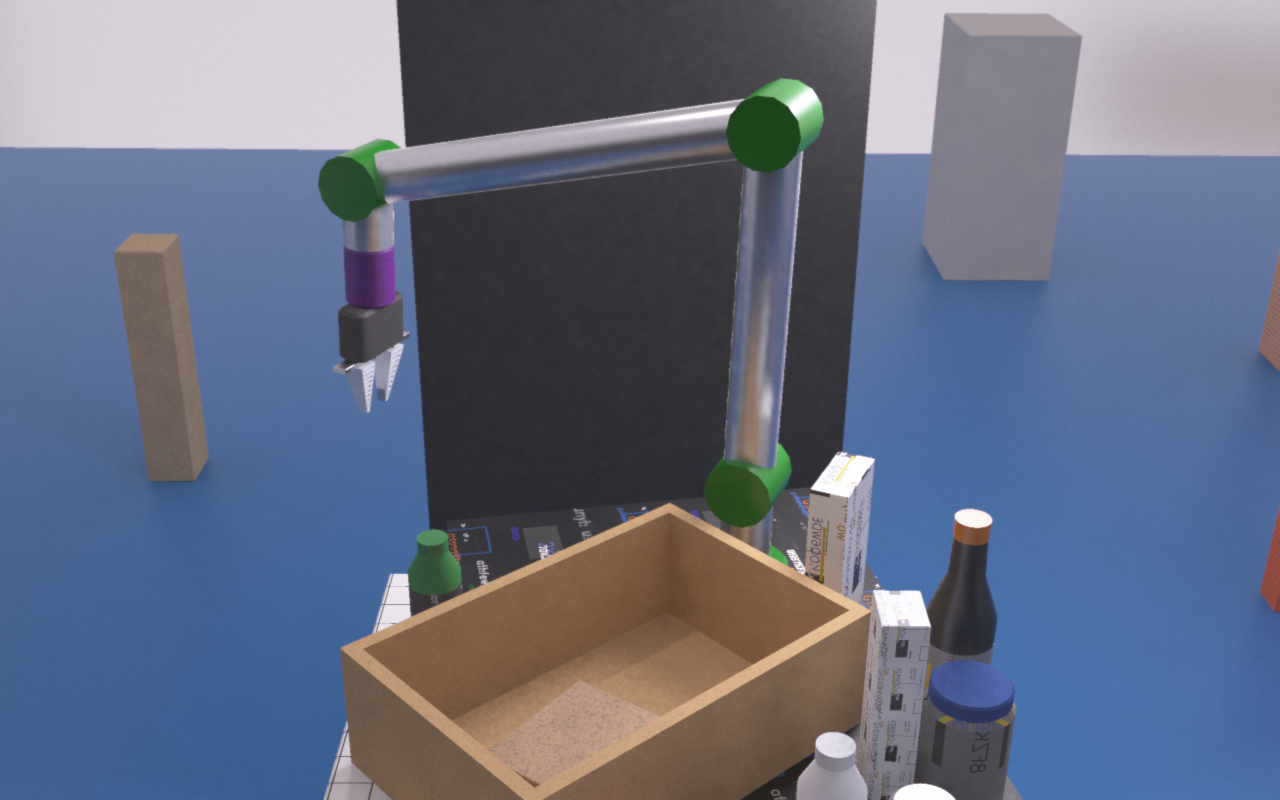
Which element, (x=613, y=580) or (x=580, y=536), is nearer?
(x=613, y=580)

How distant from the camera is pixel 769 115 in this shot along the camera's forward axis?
4.095ft

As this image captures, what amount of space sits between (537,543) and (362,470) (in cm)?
171.4

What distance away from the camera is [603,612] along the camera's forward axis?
1.385 metres

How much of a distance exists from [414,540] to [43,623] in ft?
2.364

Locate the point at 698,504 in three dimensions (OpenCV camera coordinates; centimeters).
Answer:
(6.9, 12.3, 166.5)

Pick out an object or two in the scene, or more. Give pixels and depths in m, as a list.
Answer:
- jar (966, 730): 1.107 m

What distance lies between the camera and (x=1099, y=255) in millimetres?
4618

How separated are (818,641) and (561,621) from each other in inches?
10.56

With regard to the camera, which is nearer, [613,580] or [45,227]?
[613,580]

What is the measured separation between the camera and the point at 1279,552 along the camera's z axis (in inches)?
106.01

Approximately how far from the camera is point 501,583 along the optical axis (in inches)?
50.50

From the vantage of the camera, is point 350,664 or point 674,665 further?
point 674,665

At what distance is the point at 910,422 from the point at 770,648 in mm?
2197

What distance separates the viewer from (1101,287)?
4.345 metres

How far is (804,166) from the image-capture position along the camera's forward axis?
168.7 cm

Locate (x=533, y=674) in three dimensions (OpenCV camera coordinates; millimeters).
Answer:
(-101, 261, 1344)

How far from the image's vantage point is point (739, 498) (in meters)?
1.415
